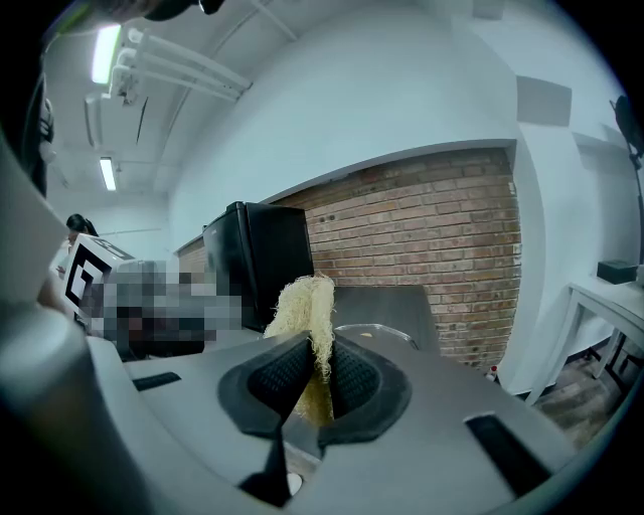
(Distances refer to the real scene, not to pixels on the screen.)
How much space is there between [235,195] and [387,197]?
1.197m

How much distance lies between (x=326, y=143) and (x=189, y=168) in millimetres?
2431

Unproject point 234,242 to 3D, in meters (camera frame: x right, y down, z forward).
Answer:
(-0.304, -0.040, 0.496)

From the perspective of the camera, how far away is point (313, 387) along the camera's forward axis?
0.309 ft

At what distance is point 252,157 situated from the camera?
1025 mm

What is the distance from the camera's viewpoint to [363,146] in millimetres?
645

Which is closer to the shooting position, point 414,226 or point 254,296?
point 254,296

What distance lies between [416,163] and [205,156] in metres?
2.215

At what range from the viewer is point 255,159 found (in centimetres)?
101.4

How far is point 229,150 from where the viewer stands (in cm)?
116.4

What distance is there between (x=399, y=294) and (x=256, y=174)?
48.63 inches

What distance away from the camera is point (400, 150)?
0.570 meters

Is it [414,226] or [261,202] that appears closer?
[414,226]

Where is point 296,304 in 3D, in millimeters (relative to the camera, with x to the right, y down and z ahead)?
(-20, 42, 122)

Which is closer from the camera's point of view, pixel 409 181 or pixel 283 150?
pixel 409 181

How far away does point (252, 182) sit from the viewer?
1.055 meters

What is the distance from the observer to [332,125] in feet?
2.289

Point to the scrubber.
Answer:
[308, 314]
